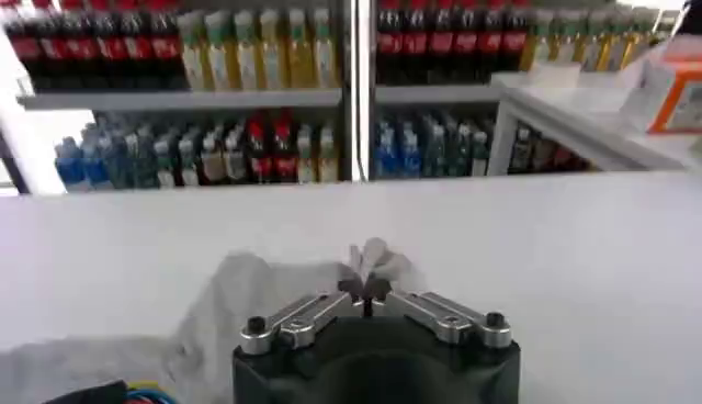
Q: When you look at this photo, can you tell me which of the two, the surface at (273, 103) or the surface at (649, 312), is positioned farther away from the camera that took it? Reply in plain English.
A: The surface at (273, 103) sits farther back.
Q: Camera distance of the surface at (538, 58)? Round it. Reply in plain English.
A: 41 in, roughly.
Q: Using depth, how far is the surface at (570, 58) from the surface at (474, 86)? Round it. Reply in plain English.
A: Close to 12 in.
Q: distance camera the surface at (570, 58)
Round it. Reply in plain English.
A: It's 41 in away.
Q: Distance, the surface at (538, 58) to the surface at (468, 148)? Round it. Reply in plain English.
A: About 12 in apart.
Q: Nearer to camera: the surface at (468, 148), or the surface at (89, 338)? Reply in plain English.
A: The surface at (89, 338), by the look of it.
Q: How far into the scene is the surface at (474, 86), counting from the camera? Round it. Reply in plain English.
A: 41 in.
